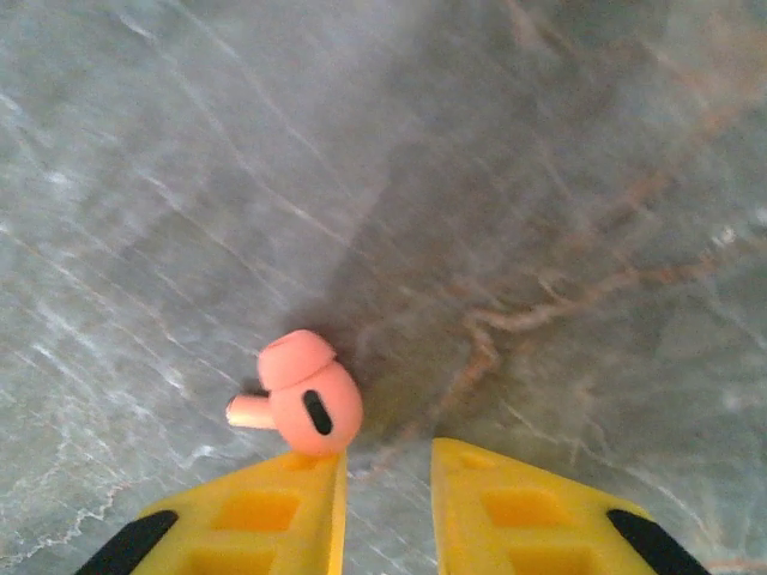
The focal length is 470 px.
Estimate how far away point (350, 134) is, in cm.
6.7
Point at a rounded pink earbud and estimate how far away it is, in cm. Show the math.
Position in the image: (313, 404)
Endpoints: (257, 369), (357, 431)
Size in the image = √((357 − 257)² + (431 − 369)²) = 118 px
Actual size ≈ 2.1 cm
Depth = focal length × actual size ÷ size in the image = 470 × 2.1 ÷ 118 = 8.4 cm
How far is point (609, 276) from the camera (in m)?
0.07
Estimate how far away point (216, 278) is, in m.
0.09
